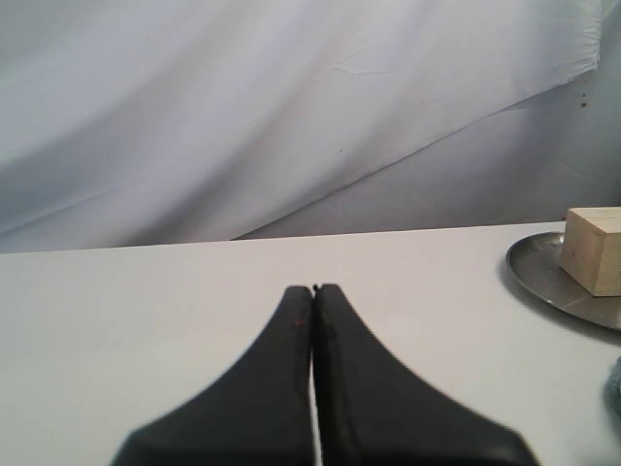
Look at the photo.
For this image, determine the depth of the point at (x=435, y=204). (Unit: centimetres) 78.0 cm
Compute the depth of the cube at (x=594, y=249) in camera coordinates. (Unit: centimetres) 43.1 cm
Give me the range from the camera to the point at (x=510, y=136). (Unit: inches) 29.3 in
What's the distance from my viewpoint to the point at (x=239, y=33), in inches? 24.5 in
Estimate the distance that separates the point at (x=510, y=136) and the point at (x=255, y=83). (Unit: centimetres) 40.1 cm
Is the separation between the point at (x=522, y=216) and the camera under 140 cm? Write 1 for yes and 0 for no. 1
